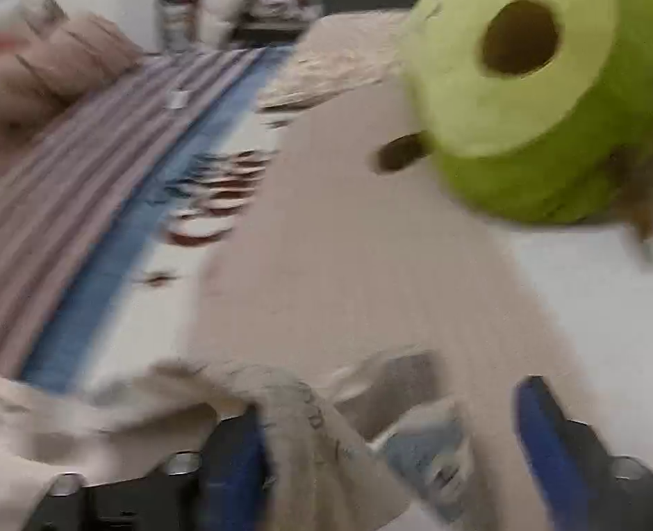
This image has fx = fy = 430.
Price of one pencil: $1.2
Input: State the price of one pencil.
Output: $1.2
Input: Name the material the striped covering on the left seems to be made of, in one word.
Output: Fabric
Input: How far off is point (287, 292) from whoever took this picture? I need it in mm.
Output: Approx. 308 mm
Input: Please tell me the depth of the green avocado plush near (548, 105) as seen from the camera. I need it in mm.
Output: Approx. 286 mm
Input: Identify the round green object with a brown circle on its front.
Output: It is a plush toy shaped like an avocado.
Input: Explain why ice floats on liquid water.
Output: Ice floats because it is less dense than liquid water.
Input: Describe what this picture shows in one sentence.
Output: A gripper's dark and blue fingers hover over a bed-like surface with patterned bedding, a crumpled piece of printed cloth and a green plush toy.
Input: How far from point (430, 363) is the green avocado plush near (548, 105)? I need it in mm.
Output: Approx. 223 mm
